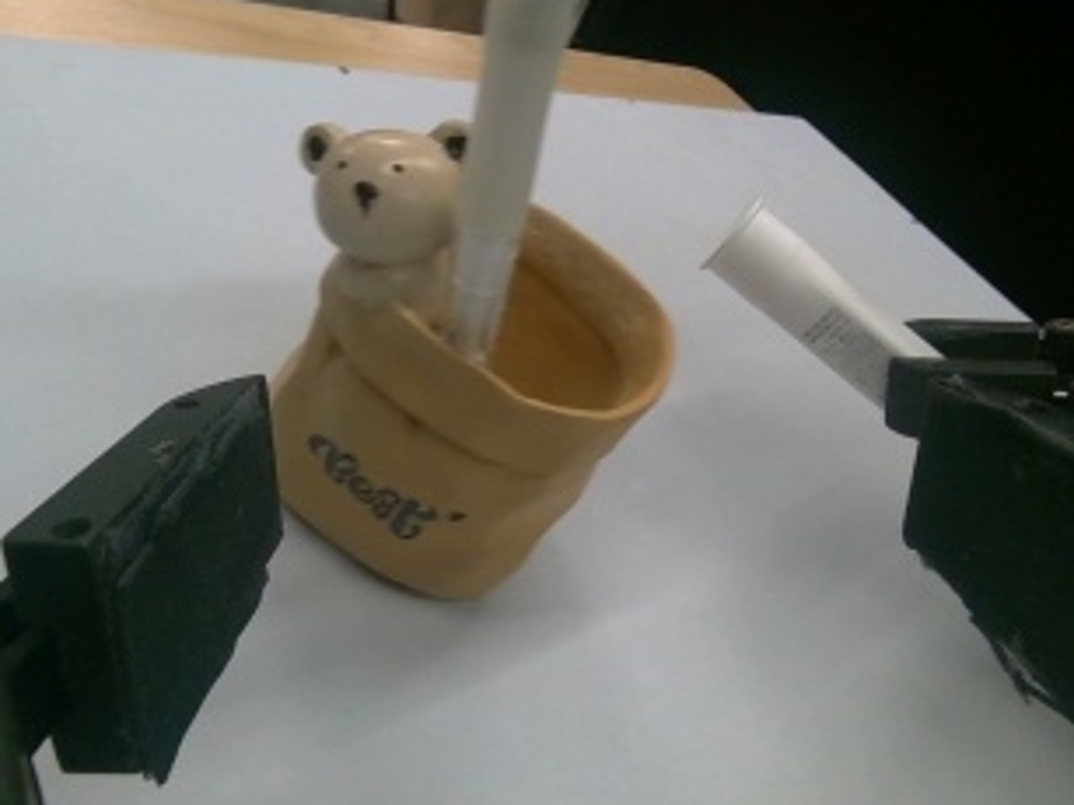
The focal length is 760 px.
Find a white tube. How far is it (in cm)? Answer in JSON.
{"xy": [767, 264], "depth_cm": 21.6}
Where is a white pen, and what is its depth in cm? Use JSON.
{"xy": [484, 225], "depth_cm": 12.4}
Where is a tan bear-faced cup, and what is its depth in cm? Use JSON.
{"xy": [439, 446], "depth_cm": 15.6}
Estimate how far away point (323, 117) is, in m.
0.331
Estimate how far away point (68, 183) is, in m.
0.245
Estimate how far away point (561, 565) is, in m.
0.220
